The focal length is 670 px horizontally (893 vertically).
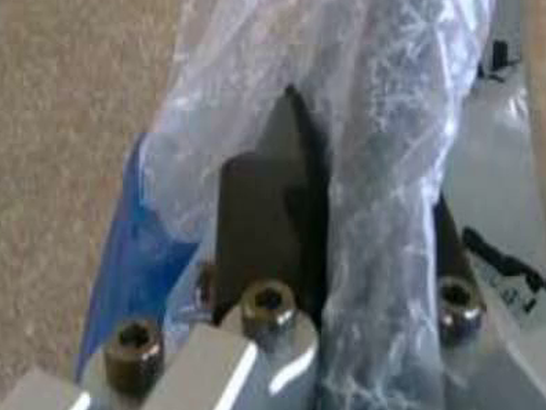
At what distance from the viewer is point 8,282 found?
1.215 ft

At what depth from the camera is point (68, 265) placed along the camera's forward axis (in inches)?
14.92

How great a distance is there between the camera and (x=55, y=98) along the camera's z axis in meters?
0.405

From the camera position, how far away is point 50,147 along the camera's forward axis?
39.6cm

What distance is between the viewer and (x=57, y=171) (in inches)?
15.46

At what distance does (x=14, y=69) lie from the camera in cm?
40.4

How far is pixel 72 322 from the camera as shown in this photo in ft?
1.217
